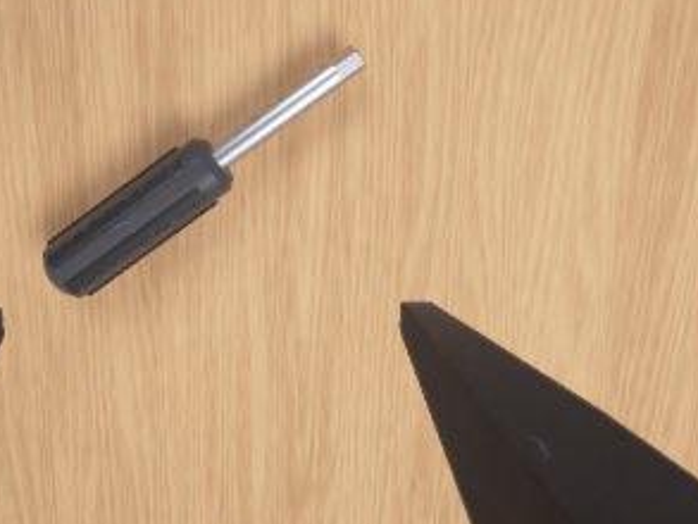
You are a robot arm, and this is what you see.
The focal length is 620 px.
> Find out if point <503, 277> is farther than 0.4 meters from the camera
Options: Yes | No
No
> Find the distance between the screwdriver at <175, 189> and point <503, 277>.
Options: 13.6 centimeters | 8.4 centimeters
13.6 centimeters
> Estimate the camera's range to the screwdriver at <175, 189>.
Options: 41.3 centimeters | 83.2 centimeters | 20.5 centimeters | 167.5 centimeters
20.5 centimeters
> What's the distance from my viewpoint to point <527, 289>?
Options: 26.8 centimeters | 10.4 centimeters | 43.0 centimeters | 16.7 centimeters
26.8 centimeters
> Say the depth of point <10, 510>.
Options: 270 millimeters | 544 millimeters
270 millimeters
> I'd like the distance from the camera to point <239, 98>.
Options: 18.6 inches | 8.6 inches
8.6 inches
